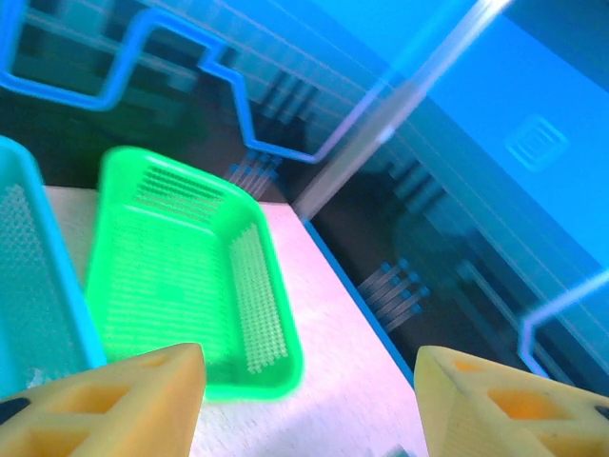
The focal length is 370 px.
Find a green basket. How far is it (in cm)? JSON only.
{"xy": [185, 267], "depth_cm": 58.1}
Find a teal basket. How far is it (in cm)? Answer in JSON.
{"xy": [49, 340], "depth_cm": 33.4}
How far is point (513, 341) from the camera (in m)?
0.688
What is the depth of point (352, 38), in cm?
62.3
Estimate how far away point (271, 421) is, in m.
0.499
